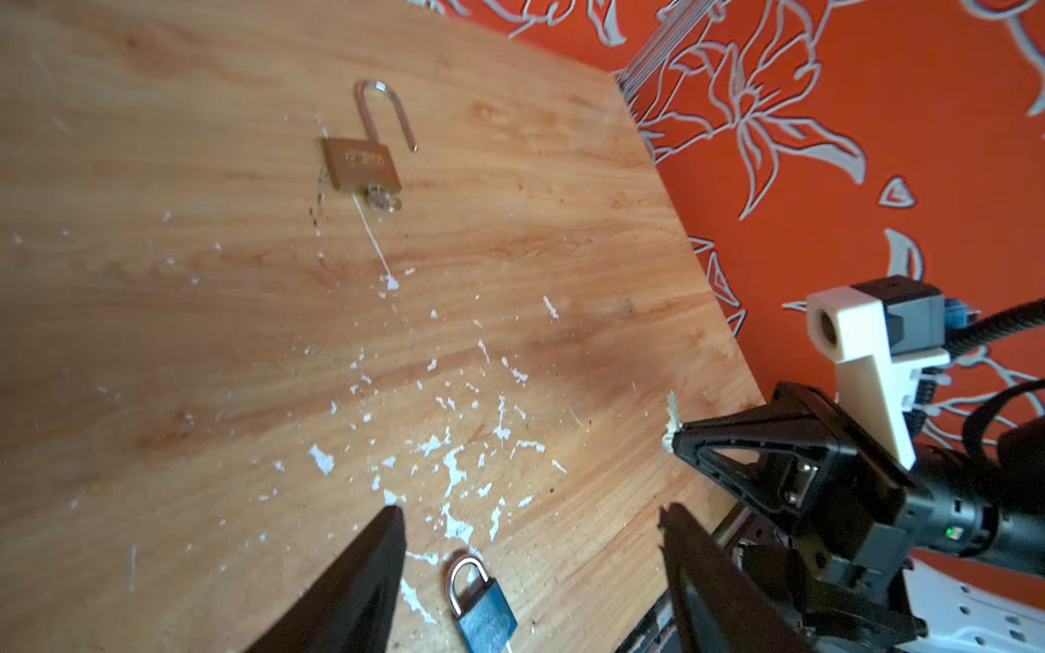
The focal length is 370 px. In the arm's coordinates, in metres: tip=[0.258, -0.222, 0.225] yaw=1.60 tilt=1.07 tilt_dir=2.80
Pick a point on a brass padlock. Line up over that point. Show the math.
Brass padlock: at (361, 164)
Where the gripper would land: (356, 527)
Offset right in the image ≈ -0.055 m
Offset up in the image ≈ 0.270 m
Image right, in the arm's axes = (cos(yaw), sin(yaw)) = (cos(1.60), sin(1.60)) = (-0.029, 1.000)
Image up, in the arm's axes = (-sin(yaw), cos(yaw)) = (-1.000, -0.029)
Move = offset right × image right + offset up × image up = -0.055 × (-0.029, 1.000) + 0.270 × (-1.000, -0.029) = (-0.268, -0.063) m
Target = tip + move = (0.258, -0.222) + (-0.268, -0.063) = (-0.010, -0.285) m
Length of the move = √((-0.268)² + (-0.063)²) = 0.275 m
Lined up already (within 0.02 m)? 0.275 ≥ 0.02, so no
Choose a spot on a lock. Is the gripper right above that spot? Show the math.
Lock: at (487, 624)
Where the gripper would land: (356, 527)
Offset right in the image ≈ 0.096 m
Offset up in the image ≈ -0.058 m
Image right, in the arm's axes = (cos(yaw), sin(yaw)) = (cos(1.60), sin(1.60)) = (-0.029, 1.000)
Image up, in the arm's axes = (-sin(yaw), cos(yaw)) = (-1.000, -0.029)
Move = offset right × image right + offset up × image up = 0.096 × (-0.029, 1.000) + (-0.058) × (-1.000, -0.029) = (0.055, 0.098) m
Target = tip + move = (0.258, -0.222) + (0.055, 0.098) = (0.313, -0.124) m
Length of the move = √(0.055² + 0.098²) = 0.112 m
Lined up (within 0.02 m)? 0.112 ≥ 0.02, so no
